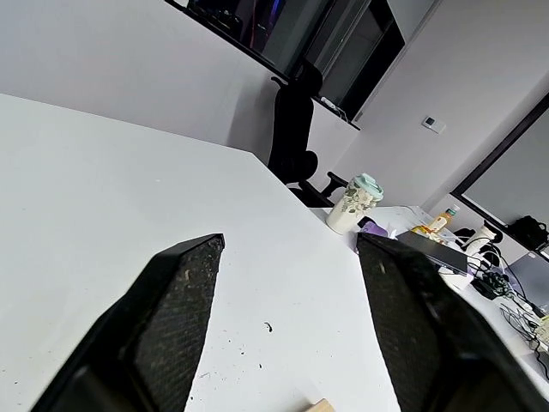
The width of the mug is 71 mm.
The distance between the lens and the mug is 615 mm.
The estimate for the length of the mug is 159 mm.
